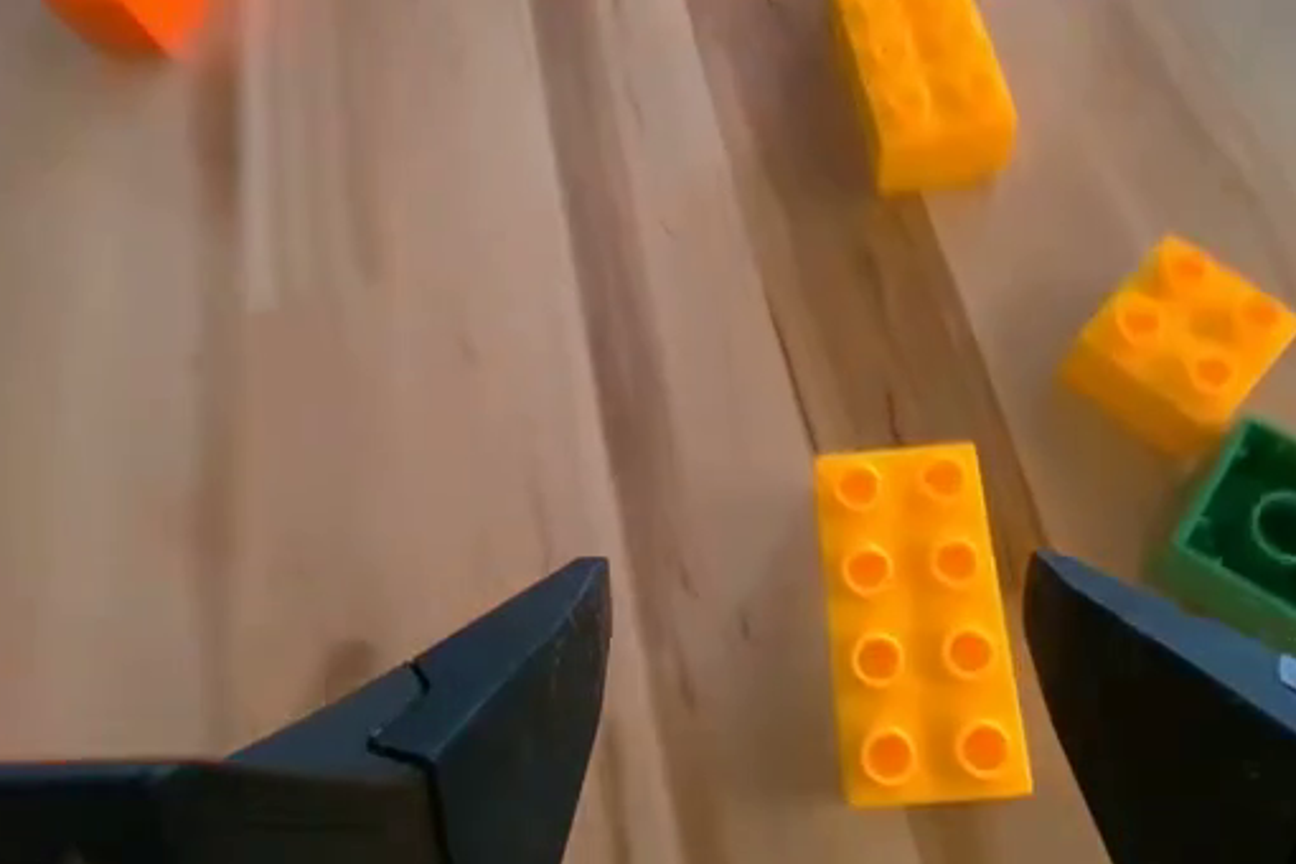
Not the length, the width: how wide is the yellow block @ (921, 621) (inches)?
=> 1.2 in
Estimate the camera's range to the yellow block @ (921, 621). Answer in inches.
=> 5.8 in
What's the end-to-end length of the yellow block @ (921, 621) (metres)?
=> 0.063 m
